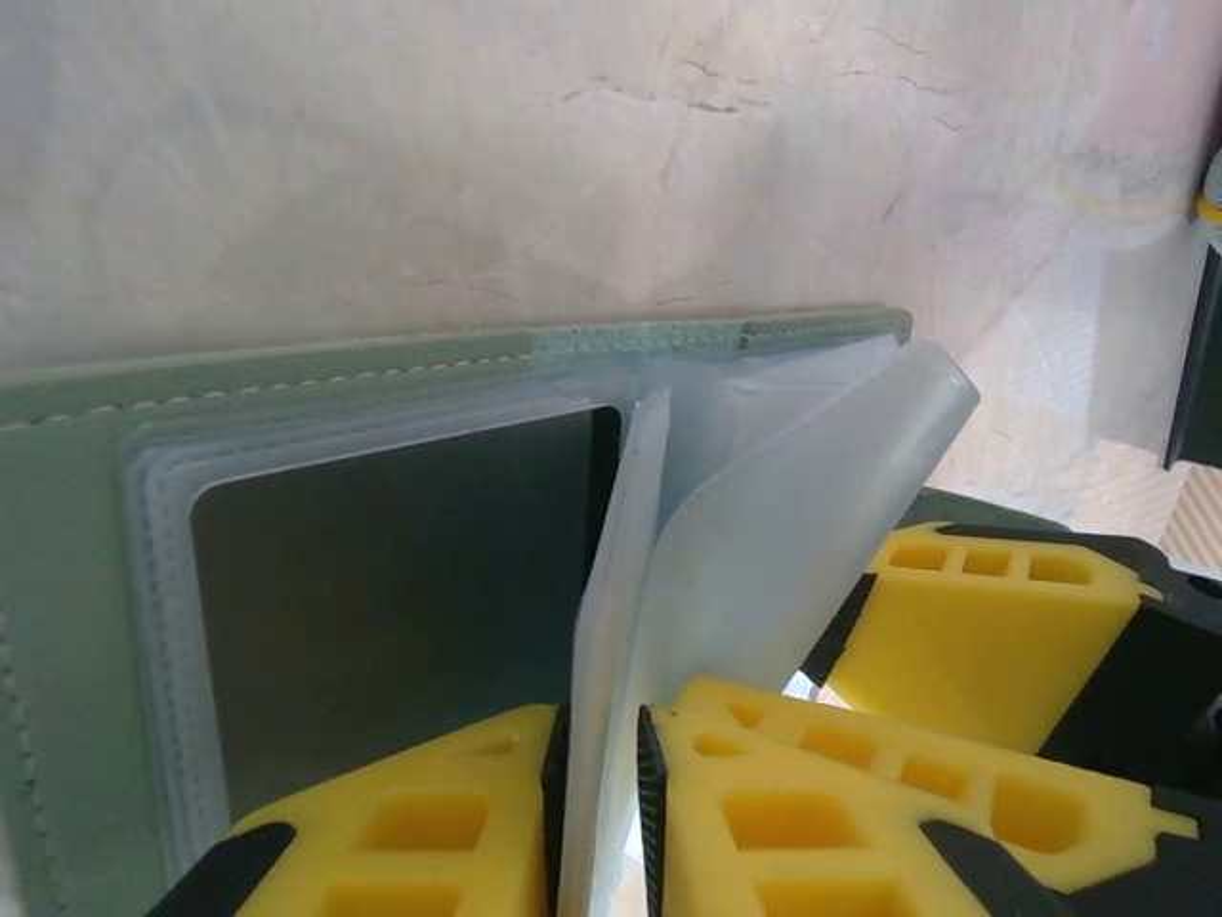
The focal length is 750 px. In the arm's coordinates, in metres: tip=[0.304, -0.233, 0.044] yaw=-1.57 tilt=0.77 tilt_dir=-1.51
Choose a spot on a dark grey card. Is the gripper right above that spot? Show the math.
Dark grey card: pixel (401, 612)
Spot straight below the gripper: (498, 663)
Gap right in the picture: about -0.012 m
Gap up in the picture: about 0.014 m
Picture right, in the arm's axes = (cos(yaw), sin(yaw)) = (cos(-1.57), sin(-1.57)) = (0.001, -1.000)
Picture up, in the arm's axes = (-sin(yaw), cos(yaw)) = (1.000, 0.001)
Move = gap right * picture right + gap up * picture up = -0.012 * (0.001, -1.000) + 0.014 * (1.000, 0.001) = (0.014, 0.012) m
Target = tip + move = (0.304, -0.233) + (0.014, 0.012) = (0.318, -0.221) m
Distance to move = sqrt(0.014^2 + 0.012^2) = 0.018 m
Lined up (within 0.02 m)? 0.018 < 0.02, so yes
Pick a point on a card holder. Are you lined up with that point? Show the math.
Card holder: pixel (77, 574)
Spot straight below the gripper: (498, 663)
Gap right in the picture: about -0.043 m
Gap up in the picture: about 0.032 m
Picture right, in the arm's axes = (cos(yaw), sin(yaw)) = (cos(-1.57), sin(-1.57)) = (0.001, -1.000)
Picture up, in the arm's axes = (-sin(yaw), cos(yaw)) = (1.000, 0.001)
Move = gap right * picture right + gap up * picture up = -0.043 * (0.001, -1.000) + 0.032 * (1.000, 0.001) = (0.032, 0.043) m
Target = tip + move = (0.304, -0.233) + (0.032, 0.043) = (0.336, -0.190) m
Distance to move = sqrt(0.032^2 + 0.043^2) = 0.054 m
Lined up (within 0.02 m)? 0.054 >= 0.02, so no
